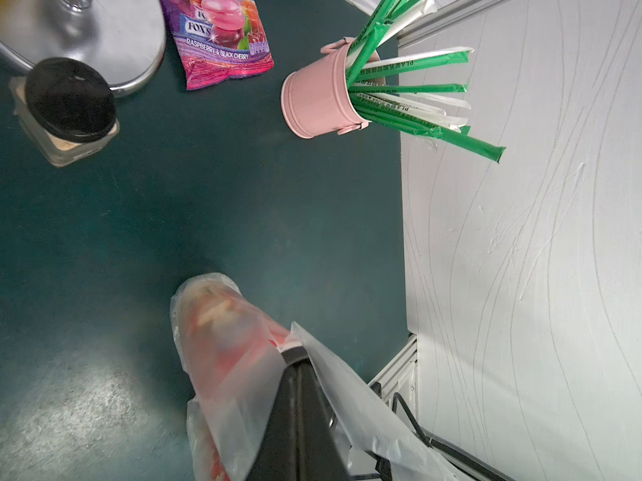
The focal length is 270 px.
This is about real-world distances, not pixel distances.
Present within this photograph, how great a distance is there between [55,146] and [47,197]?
0.076 metres

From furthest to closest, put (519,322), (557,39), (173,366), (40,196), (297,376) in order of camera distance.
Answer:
(519,322) > (557,39) > (173,366) > (40,196) > (297,376)

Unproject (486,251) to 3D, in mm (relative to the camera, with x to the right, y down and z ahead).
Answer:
(358, 22, 626)

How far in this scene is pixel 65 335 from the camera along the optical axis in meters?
0.217

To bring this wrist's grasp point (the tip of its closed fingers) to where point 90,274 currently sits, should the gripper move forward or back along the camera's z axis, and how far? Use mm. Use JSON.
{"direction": "forward", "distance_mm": 131}

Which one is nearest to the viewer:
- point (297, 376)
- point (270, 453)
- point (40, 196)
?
point (270, 453)

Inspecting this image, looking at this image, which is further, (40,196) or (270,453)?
(40,196)

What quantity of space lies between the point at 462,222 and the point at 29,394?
729 mm

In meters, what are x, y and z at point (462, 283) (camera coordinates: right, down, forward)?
(0.329, 0.093, 0.673)

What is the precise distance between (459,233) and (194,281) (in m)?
0.587

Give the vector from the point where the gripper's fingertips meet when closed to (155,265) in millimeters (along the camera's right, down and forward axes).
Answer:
(-166, -23, 172)

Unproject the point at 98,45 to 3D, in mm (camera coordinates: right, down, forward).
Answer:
(-184, -151, 201)

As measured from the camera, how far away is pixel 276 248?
390 mm

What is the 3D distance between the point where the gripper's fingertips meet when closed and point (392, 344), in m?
0.652

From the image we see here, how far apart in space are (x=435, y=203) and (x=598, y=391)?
434mm

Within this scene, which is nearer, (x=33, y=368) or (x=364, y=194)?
(x=33, y=368)

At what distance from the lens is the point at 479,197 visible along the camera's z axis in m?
0.612

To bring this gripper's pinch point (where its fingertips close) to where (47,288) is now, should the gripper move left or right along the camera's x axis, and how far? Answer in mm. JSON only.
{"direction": "left", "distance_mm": 221}

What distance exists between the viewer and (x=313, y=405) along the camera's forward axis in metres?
0.076

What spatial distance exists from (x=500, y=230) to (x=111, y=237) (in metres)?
0.676

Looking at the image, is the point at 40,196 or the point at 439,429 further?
the point at 439,429

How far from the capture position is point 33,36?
0.571 feet

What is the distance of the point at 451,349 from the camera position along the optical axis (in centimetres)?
72.7

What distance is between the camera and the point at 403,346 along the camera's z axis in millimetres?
743

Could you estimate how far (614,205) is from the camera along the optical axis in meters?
0.490

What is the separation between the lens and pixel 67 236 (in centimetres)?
21.3

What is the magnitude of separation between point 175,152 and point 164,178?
0.095ft
